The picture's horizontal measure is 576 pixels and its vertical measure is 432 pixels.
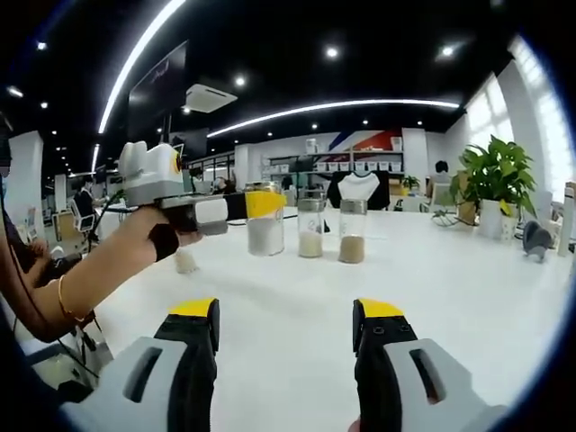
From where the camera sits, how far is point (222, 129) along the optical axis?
4712mm

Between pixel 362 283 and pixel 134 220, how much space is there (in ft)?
1.06

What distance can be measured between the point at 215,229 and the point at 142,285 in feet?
0.71

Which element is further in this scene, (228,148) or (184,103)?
(228,148)

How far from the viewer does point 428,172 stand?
374.4 cm

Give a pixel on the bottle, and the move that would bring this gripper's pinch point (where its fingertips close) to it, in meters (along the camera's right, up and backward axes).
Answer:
[265,223], offset (-0.036, 0.046, -0.088)

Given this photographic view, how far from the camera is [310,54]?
2042mm

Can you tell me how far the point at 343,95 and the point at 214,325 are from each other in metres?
4.37

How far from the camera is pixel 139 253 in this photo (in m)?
0.16

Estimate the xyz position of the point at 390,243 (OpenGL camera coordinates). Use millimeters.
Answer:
(276, -73, -448)

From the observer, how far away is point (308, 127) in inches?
203.45

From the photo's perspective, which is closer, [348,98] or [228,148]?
[348,98]

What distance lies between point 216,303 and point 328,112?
521.7 centimetres

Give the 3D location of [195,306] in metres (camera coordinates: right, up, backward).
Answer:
(-0.052, -0.052, -0.091)

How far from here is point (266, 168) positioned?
557.5cm

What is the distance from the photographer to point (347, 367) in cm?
12.0

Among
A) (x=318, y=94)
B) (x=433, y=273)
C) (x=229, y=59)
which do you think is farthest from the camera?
(x=318, y=94)

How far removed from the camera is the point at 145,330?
0.15m
